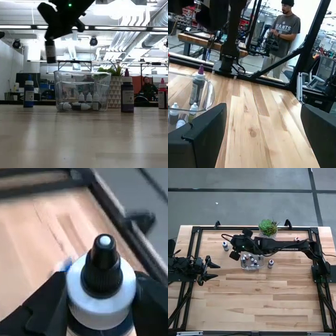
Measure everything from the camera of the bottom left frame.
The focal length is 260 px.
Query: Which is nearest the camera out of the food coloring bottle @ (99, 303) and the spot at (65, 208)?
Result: food coloring bottle @ (99, 303)
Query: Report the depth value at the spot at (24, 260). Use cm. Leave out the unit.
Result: 38.1
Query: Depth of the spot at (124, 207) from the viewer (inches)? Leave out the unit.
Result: 74.7
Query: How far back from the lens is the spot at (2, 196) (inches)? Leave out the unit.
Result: 17.0
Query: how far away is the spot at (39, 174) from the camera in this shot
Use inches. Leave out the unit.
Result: 19.4
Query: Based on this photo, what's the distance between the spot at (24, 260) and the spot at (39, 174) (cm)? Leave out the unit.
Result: 19.7
